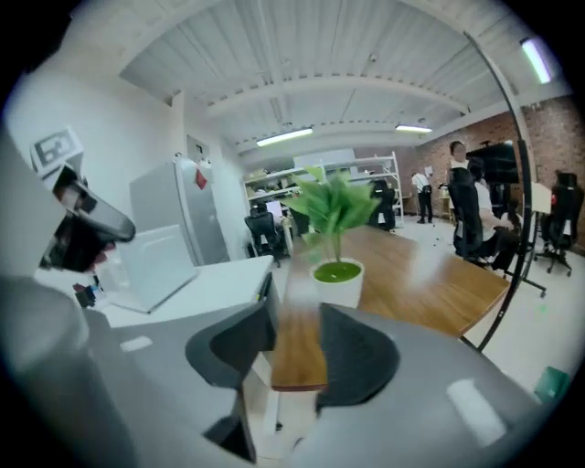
Say which is nearer to the lens: the point at (243,162) or the point at (214,212). Format: JSON
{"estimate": "point at (214,212)"}

How much more remote from the camera is the point at (197,246) than the point at (304,313)? (Unit: millimeters) Format: JSON
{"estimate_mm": 520}

How far back from the lens is the point at (253,252)? (Unit: millimeters) Format: JSON
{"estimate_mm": 3025}

